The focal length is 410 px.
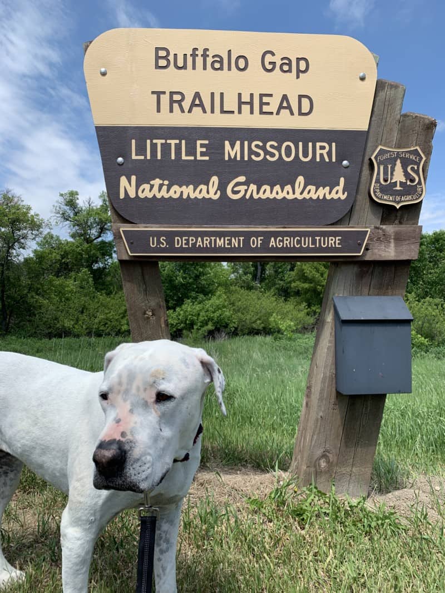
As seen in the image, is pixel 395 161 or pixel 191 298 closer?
pixel 395 161

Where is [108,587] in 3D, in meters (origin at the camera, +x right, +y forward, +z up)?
(-0.57, 2.03, -1.44)

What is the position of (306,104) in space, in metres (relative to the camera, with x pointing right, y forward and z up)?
(0.58, 2.87, 1.34)

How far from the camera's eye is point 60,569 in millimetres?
2207

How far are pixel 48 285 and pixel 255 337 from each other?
1063 cm

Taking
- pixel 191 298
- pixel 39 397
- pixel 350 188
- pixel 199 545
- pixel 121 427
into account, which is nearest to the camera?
pixel 121 427

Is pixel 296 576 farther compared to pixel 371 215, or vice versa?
pixel 371 215

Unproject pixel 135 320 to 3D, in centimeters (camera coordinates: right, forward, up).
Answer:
(-59, 281, -17)

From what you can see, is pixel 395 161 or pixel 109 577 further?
pixel 395 161

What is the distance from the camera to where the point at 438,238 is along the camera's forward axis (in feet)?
102

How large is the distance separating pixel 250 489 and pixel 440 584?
4.26ft

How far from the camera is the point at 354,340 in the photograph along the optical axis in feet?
9.36

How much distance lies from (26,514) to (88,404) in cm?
163

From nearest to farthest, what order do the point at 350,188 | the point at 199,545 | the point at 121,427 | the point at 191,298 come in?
the point at 121,427 < the point at 199,545 < the point at 350,188 < the point at 191,298

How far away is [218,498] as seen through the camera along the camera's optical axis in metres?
2.97

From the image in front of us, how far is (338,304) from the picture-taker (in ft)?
9.53

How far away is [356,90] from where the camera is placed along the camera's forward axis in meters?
2.88

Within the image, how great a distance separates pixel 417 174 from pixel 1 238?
18118 millimetres

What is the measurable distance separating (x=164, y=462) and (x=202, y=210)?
1.85m

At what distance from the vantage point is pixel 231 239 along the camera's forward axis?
2770mm

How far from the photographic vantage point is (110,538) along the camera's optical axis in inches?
94.9

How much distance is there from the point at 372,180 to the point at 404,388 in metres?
1.47

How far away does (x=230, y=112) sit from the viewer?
2820 millimetres
